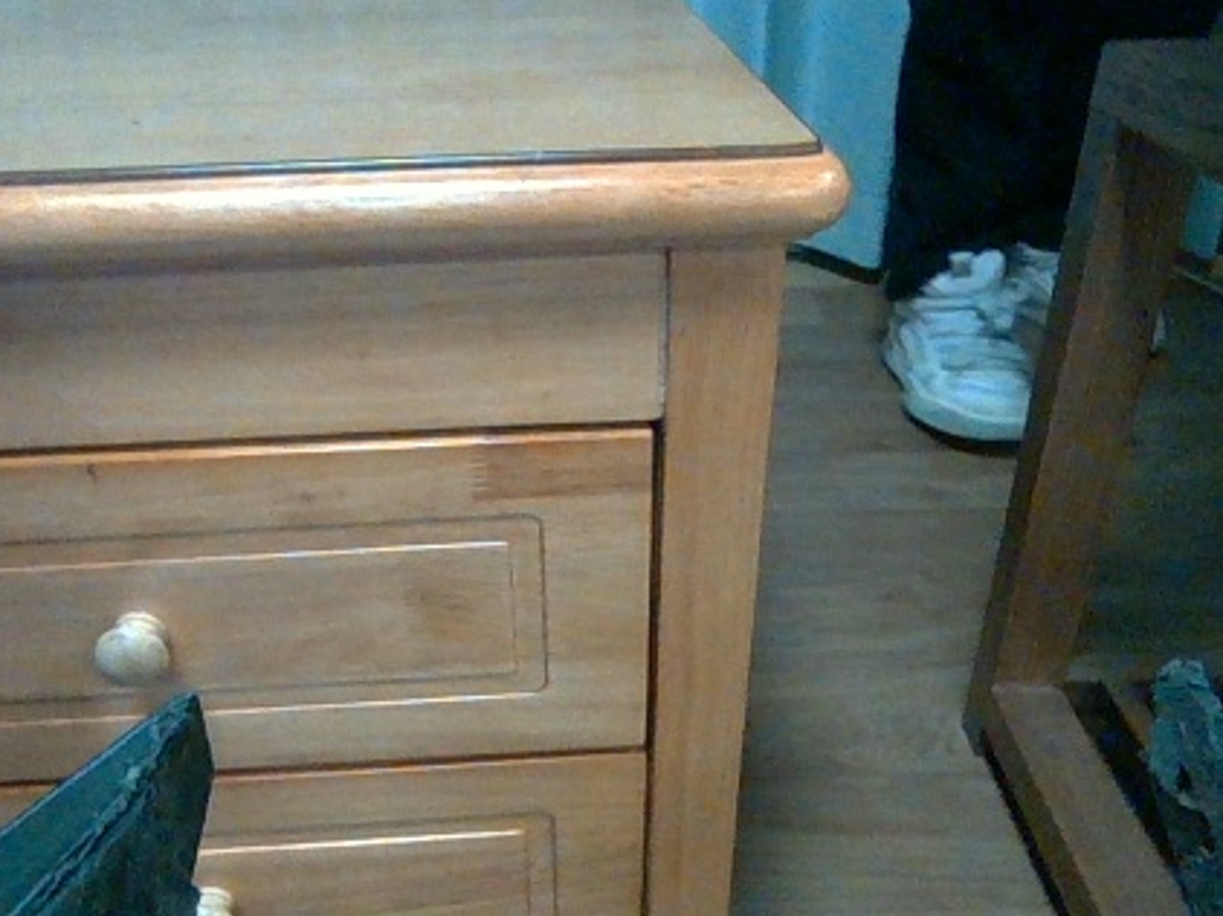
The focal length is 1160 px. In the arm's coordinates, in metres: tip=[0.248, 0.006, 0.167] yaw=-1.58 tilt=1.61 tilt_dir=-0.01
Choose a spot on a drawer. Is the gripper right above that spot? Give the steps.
Drawer: pixel (334, 613)
Where the gripper would land: below the picture
Error right in the picture ≈ -0.097 m
Error up in the picture ≈ 0.263 m
Picture right, in the arm's axes = (cos(yaw), sin(yaw)) = (cos(-1.58), sin(-1.58)) = (-0.009, -1.000)
Picture up, in the arm's axes = (-sin(yaw), cos(yaw)) = (1.000, -0.009)
Move = error right × picture right + error up × picture up = -0.097 × (-0.009, -1.000) + 0.263 × (1.000, -0.009) = (0.264, 0.095) m
Goal = tip + move = (0.248, 0.006) + (0.264, 0.095) = (0.512, 0.101) m
Distance to move = √(0.264² + 0.095²) = 0.281 m
Lined up (within 0.02 m)? 0.281 ≥ 0.02, so no
